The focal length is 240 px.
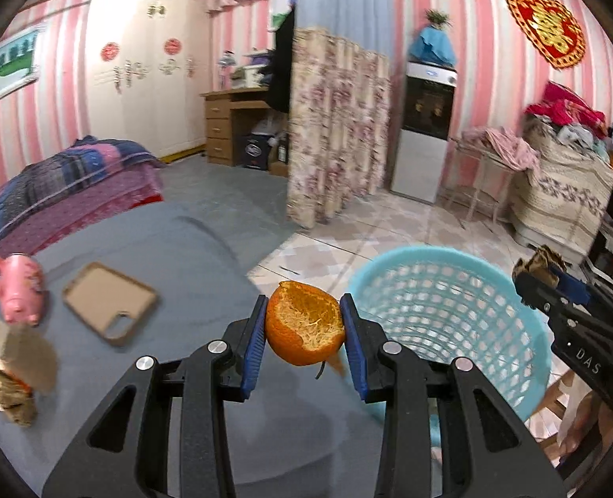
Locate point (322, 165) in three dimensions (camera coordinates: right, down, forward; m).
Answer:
(0.074, -0.377, 1.070)

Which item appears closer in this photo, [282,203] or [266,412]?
[266,412]

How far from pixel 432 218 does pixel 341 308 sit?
1613 mm

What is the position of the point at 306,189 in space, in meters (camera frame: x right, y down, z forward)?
(0.001, -0.265, 1.068)

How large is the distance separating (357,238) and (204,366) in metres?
1.205

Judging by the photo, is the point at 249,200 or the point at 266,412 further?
the point at 249,200

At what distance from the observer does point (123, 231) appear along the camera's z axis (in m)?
0.295

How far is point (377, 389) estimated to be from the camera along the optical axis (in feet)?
0.204

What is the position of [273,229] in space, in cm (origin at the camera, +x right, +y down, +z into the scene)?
(-17.0, -10.2, 126.6)

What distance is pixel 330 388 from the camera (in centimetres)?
16.1

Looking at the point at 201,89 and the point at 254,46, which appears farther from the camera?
the point at 201,89

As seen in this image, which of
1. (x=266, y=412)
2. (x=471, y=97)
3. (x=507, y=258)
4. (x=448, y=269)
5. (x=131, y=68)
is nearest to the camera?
(x=266, y=412)

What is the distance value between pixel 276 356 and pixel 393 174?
178.8 centimetres

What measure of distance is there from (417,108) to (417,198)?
2.180ft

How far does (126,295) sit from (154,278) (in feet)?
0.128

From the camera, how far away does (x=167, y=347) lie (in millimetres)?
170

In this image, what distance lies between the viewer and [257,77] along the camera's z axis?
1.822 m

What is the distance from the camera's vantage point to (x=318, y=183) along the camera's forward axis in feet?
3.624

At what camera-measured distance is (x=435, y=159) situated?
1.461 metres

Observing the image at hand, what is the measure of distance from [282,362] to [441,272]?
249mm

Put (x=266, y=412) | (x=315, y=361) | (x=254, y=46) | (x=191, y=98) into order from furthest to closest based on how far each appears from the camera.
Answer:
(x=191, y=98), (x=254, y=46), (x=266, y=412), (x=315, y=361)

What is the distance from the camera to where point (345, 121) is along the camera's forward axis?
41.20 inches

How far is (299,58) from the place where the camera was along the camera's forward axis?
0.757 metres
